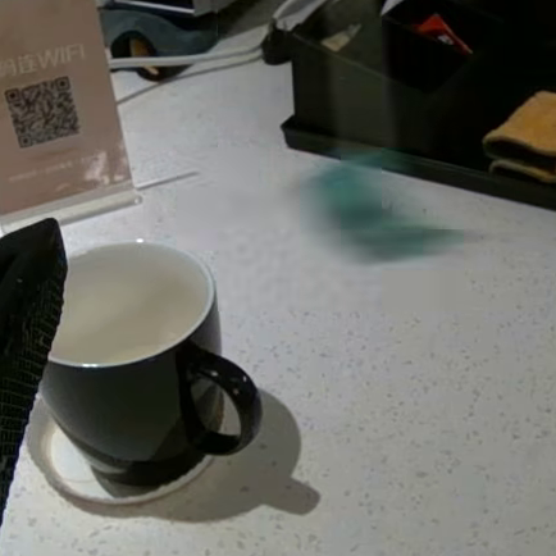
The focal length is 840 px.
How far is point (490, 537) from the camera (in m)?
0.382
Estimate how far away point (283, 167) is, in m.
0.635
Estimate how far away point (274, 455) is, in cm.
42.4
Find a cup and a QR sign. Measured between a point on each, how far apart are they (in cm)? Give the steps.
Cup: at (137, 374), depth ≈ 35.4 cm
QR sign: at (40, 103), depth ≈ 55.9 cm
Gap across the image ≈ 19.0 cm
Depth gap = 55.9 - 35.4 = 20.5 cm
Distance = sqrt(gap across the image^2 + depth gap^2) = sqrt(19.0^2 + 20.5^2) = 28.0 cm
